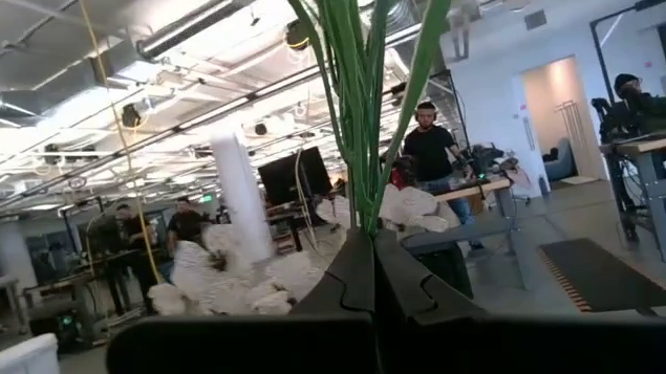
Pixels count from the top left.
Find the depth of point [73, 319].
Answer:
4.2 m
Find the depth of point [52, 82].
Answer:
3.9 m
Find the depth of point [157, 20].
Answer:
3.5 m
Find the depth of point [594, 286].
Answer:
2.2 m
